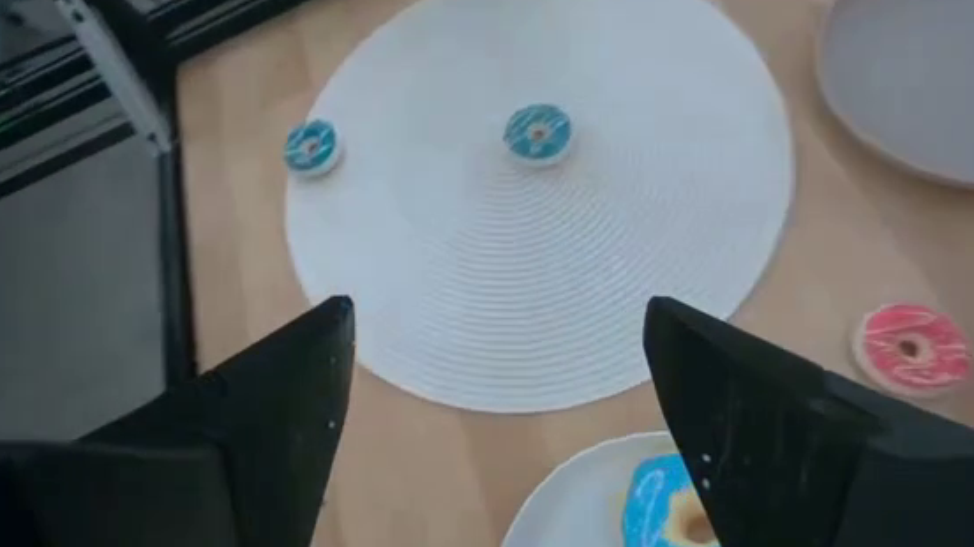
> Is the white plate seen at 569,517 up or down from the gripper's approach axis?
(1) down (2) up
(1)
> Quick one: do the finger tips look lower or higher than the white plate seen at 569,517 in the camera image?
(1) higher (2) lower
(1)
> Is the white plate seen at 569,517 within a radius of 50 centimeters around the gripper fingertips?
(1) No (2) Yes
(2)
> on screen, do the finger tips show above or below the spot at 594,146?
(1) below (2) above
(1)
